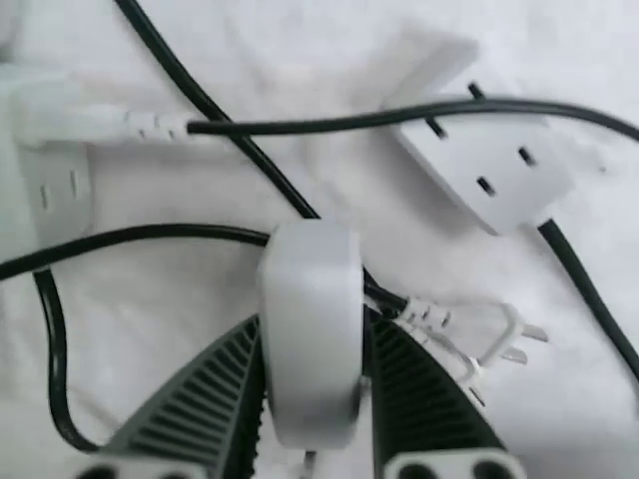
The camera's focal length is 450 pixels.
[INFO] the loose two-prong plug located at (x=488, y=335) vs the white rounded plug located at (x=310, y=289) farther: the loose two-prong plug
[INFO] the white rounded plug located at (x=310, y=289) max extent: 5.9cm
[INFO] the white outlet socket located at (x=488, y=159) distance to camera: 12.0cm
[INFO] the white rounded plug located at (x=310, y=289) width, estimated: 2.3cm
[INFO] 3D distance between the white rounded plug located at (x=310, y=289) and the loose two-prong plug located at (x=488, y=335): 9.3cm
